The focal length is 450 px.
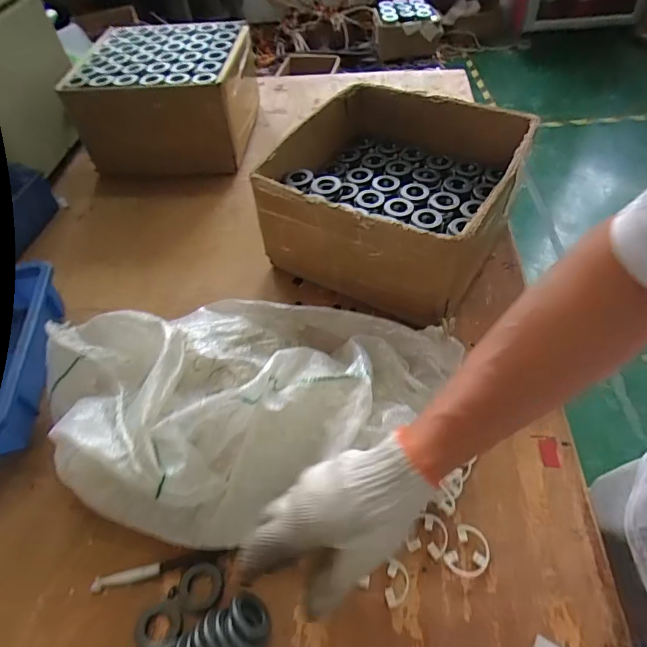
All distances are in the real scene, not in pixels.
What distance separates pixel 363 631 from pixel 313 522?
191mm

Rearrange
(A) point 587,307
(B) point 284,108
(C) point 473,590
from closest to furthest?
(A) point 587,307 < (C) point 473,590 < (B) point 284,108

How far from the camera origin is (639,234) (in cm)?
28.2

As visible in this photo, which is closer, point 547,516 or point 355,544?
point 355,544

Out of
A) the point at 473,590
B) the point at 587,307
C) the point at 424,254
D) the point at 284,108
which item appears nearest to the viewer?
the point at 587,307

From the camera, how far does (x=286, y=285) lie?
0.734 metres

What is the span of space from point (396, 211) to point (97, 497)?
537mm

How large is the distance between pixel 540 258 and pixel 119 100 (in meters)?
1.585

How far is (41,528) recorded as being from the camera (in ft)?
1.692

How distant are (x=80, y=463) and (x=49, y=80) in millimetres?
935

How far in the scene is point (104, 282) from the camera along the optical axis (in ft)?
2.517

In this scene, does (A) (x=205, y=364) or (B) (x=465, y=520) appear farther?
(A) (x=205, y=364)

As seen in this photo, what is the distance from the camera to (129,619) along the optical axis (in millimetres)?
452

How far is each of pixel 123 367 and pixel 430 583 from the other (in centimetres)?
43.9

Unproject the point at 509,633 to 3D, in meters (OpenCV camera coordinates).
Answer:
(0.173, 0.289, 0.422)

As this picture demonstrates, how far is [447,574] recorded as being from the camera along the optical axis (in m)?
0.456

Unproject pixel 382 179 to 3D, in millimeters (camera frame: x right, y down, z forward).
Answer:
(96, -234, 736)

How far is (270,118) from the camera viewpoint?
43.99 inches

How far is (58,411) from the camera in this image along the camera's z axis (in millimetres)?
573

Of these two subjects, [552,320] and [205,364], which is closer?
[552,320]

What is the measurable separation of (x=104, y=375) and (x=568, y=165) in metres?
2.406

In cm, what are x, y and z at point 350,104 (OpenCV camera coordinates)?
(4.6, -37.2, 77.0)

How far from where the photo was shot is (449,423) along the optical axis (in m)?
0.319
